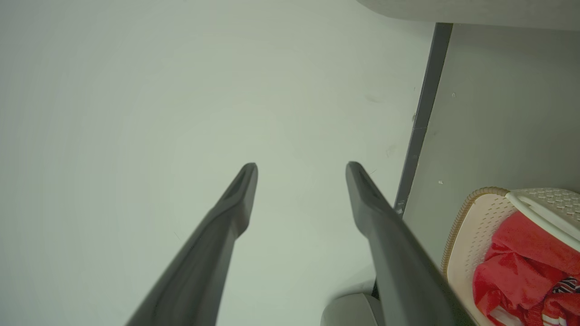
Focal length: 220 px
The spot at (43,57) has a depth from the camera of 39.7 centimeters.
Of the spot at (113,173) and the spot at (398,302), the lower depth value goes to the spot at (398,302).
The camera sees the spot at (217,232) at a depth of 7.4 centimeters.
